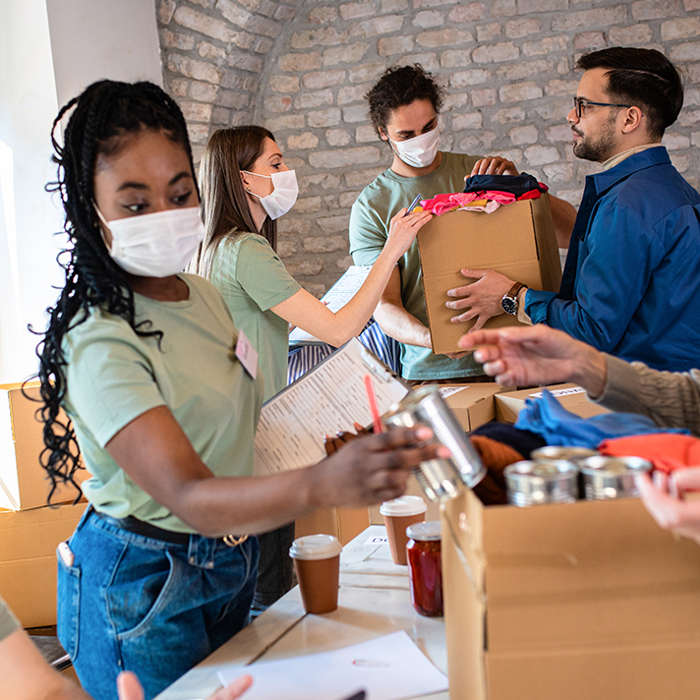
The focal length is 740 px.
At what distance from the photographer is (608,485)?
2.05ft

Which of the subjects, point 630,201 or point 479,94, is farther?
point 479,94

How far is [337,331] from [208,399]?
2.89 feet

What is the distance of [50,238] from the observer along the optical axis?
2.83m

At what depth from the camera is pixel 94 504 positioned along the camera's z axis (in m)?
1.09

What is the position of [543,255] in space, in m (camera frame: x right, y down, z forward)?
(0.55, -0.27, 2.11)

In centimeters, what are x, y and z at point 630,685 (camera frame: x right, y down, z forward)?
(24, 29, 63)

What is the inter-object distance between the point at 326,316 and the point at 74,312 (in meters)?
0.89

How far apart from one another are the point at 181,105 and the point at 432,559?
3039 millimetres

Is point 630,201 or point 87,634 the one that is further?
point 630,201

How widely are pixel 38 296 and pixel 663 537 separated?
2.69 metres

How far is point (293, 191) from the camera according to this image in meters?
2.19

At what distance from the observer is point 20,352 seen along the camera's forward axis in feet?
9.41

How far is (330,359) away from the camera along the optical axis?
50.3 inches

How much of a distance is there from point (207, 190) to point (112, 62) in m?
1.47

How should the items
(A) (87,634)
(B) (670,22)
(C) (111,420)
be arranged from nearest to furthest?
(C) (111,420) → (A) (87,634) → (B) (670,22)

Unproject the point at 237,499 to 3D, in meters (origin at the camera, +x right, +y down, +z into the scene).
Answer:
(-0.13, 0.17, 0.86)

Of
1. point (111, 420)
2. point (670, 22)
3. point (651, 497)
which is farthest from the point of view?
point (670, 22)

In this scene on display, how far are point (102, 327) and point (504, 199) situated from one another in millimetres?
1333

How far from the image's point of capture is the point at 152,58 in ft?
11.1

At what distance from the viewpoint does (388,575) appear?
4.15 feet

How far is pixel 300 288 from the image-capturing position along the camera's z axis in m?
1.90
